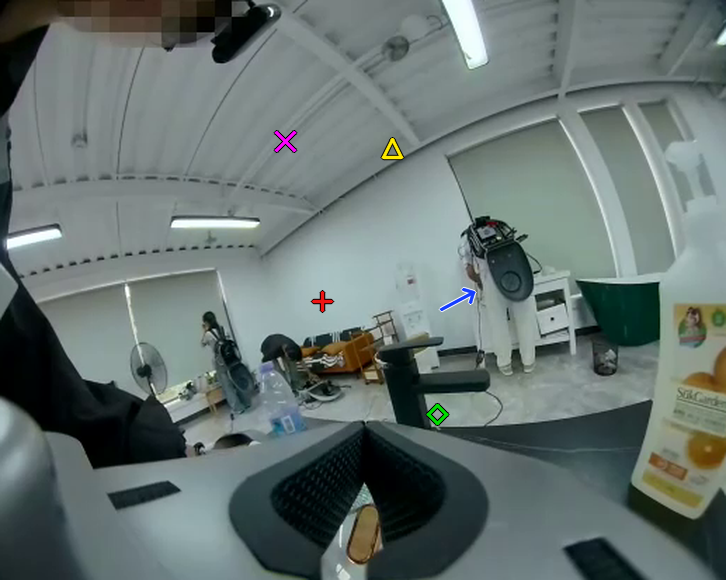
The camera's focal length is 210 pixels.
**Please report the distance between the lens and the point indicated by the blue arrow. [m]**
approx. 1.98 meters

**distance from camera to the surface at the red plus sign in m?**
approx. 3.58 meters

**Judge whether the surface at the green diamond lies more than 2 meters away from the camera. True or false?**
false

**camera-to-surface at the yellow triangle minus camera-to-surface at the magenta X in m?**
approx. 0.57 meters

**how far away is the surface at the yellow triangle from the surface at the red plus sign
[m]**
approx. 2.53 meters

